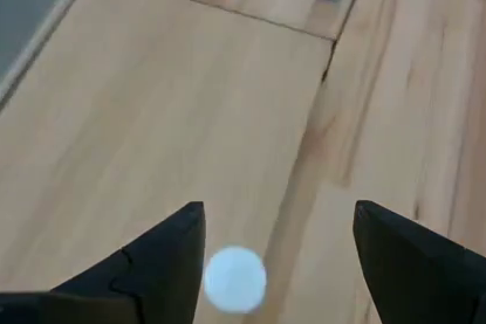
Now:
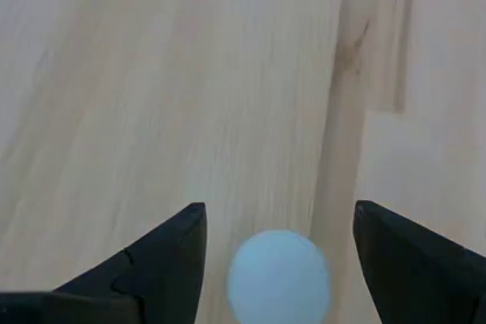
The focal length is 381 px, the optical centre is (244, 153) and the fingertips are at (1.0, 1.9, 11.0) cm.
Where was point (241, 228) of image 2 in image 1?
[214, 249]
